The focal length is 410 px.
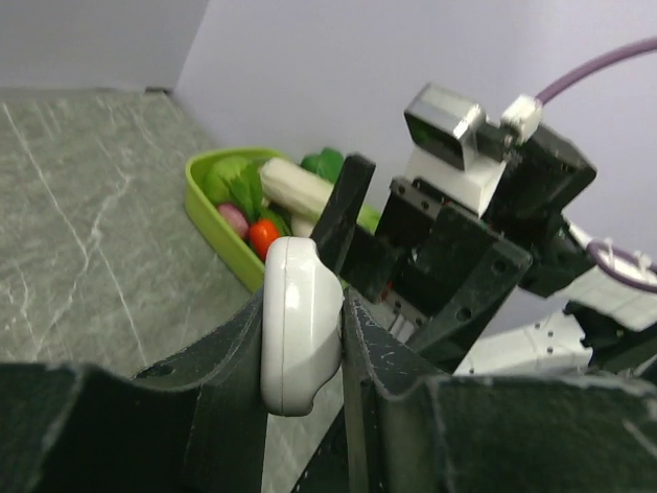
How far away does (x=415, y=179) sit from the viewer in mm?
271

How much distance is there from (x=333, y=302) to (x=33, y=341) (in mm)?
465

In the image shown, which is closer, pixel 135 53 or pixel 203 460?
pixel 203 460

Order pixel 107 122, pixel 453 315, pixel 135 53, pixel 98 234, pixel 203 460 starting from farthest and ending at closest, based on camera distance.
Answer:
pixel 135 53 → pixel 107 122 → pixel 98 234 → pixel 453 315 → pixel 203 460

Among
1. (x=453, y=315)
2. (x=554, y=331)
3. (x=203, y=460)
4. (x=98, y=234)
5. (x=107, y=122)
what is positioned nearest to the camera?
(x=203, y=460)

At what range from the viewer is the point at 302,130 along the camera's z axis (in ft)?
2.743

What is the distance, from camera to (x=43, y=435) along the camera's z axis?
31 millimetres

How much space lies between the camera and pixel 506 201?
0.972 feet

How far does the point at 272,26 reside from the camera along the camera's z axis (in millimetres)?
787

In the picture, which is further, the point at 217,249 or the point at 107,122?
the point at 107,122

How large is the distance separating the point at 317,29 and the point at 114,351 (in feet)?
2.079

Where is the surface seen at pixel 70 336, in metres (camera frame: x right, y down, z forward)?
(-0.299, 0.105, 0.469)

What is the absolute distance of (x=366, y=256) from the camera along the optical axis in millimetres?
302

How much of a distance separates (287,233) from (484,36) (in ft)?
1.489

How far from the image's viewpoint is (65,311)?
1.587 ft

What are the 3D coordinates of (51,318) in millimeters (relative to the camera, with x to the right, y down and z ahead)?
(-323, 83, 470)

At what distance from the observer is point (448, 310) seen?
0.232 m

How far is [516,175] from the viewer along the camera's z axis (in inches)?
11.24

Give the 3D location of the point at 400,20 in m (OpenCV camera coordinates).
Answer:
(0.121, -0.381, 0.685)

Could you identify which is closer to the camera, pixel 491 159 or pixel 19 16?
pixel 491 159

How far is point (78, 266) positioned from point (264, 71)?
52.2 centimetres

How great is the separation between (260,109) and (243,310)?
816mm

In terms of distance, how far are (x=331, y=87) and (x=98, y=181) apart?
0.441m
